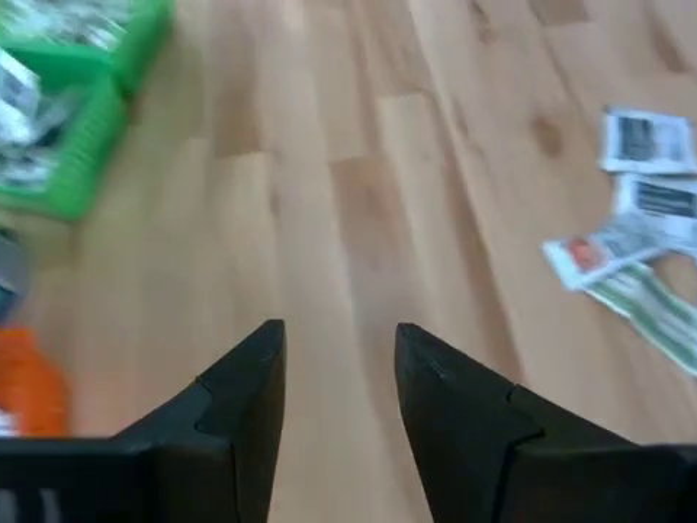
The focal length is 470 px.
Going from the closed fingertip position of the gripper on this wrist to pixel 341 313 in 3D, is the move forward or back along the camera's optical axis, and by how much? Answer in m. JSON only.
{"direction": "forward", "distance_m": 0.176}

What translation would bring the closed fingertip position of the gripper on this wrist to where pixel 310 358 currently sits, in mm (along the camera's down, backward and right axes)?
(37, -165, -23)

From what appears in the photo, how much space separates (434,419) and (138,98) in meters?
0.364

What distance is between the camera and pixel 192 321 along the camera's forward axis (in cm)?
28.4

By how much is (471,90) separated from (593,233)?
0.133 metres

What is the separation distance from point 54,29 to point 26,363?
24.8cm

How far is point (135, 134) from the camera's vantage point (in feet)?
1.131

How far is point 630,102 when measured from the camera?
0.345 meters

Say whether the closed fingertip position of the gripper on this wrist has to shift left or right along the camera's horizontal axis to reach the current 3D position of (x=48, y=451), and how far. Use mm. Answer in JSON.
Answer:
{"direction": "left", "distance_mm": 22}

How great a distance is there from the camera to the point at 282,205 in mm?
317

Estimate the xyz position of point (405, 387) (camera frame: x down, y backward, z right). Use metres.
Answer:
(0.026, -0.098, 0.012)

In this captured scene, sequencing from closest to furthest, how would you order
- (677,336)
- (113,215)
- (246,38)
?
1. (677,336)
2. (113,215)
3. (246,38)

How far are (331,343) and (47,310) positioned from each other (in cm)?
18.7

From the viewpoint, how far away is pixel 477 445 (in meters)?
0.071

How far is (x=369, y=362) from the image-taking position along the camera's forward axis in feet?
0.898

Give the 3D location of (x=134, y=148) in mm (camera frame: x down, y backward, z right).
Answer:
(-84, -339, -160)

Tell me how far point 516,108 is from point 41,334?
0.356m

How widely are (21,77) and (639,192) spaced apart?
418 mm

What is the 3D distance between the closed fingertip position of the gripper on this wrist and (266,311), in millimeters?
184

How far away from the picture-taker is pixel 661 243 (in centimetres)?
29.9

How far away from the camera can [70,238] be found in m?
0.309

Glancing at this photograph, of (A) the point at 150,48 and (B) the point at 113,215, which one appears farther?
(A) the point at 150,48

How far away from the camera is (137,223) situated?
0.314 m

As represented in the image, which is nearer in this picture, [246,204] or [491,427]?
[491,427]

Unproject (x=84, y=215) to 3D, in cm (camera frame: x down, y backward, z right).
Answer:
(-3.2, -31.6, -18.6)

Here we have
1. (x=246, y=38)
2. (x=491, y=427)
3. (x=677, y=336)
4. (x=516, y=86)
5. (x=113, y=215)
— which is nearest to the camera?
(x=491, y=427)
